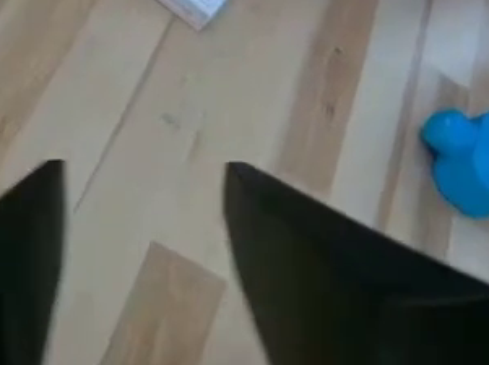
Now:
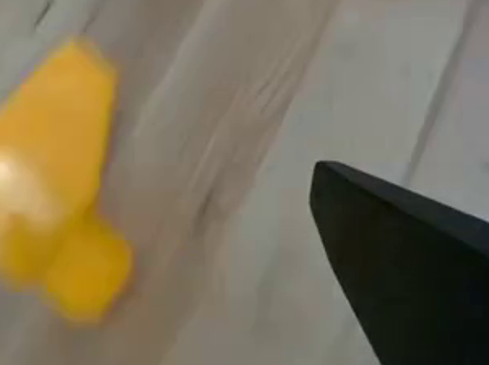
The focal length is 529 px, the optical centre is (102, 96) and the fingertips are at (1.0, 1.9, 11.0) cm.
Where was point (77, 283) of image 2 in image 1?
out of view
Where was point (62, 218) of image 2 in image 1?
out of view
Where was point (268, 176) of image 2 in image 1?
[36, 121]
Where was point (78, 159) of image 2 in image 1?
out of view
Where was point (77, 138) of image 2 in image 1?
out of view
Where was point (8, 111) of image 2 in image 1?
out of view
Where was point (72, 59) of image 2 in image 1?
out of view
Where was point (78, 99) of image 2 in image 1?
out of view
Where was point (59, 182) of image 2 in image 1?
out of view
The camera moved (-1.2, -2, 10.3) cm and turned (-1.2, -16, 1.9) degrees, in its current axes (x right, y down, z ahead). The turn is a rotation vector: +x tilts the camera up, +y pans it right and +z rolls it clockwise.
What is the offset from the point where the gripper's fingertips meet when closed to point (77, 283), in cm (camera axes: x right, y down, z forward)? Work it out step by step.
In image 1: out of view, so can't triangulate
Depth ≈ 14.0 cm
Right of the camera = (x − centre x) × depth / focal length = (77 − 102) × 14.0 / 529 = -0.7 cm
Down from the camera = (y − centre y) × depth / focal length = (283 − 96) × 14.0 / 529 = 4.9 cm
Offset = (right, down, depth) − fingertips = (-0.7, 4.9, 14.0) − (1.0, 1.9, 11.0) = (-1.7, 3.0, 3.0) cm
Would the fingertips close on that exact spot? no
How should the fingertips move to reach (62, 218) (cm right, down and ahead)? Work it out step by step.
In image 1: out of view, so can't triangulate
Depth ≈ 14.0 cm
Right of the camera = (x − centre x) × depth / focal length = (62 − 102) × 14.0 / 529 = -1.1 cm
Down from the camera = (y − centre y) × depth / focal length = (218 − 96) × 14.0 / 529 = 3.2 cm
Offset = (right, down, depth) − fingertips = (-1.1, 3.2, 14.0) − (1.0, 1.9, 11.0) = (-2.1, 1.3, 3.0) cm
Would the fingertips close on that exact spot? no
